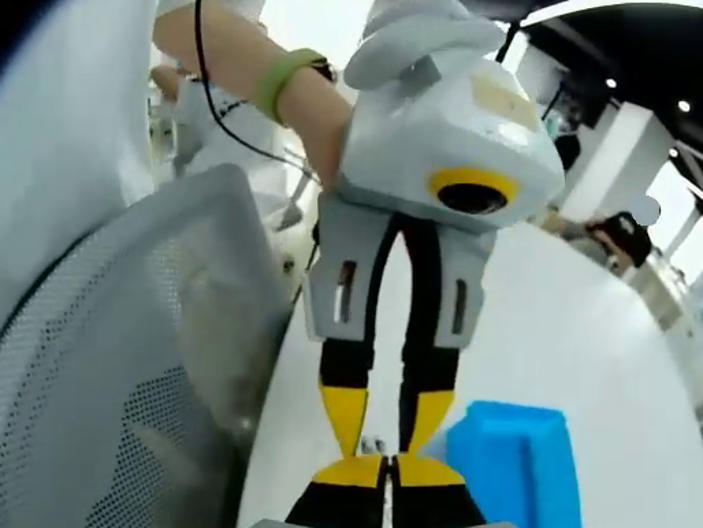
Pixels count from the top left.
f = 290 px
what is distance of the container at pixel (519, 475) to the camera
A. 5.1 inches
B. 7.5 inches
B. 7.5 inches
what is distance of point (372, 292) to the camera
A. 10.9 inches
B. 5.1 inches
B. 5.1 inches
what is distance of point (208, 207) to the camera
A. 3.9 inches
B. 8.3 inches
B. 8.3 inches
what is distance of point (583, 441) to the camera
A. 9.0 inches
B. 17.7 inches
A. 9.0 inches
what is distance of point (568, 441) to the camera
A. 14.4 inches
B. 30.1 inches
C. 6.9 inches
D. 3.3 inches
C. 6.9 inches
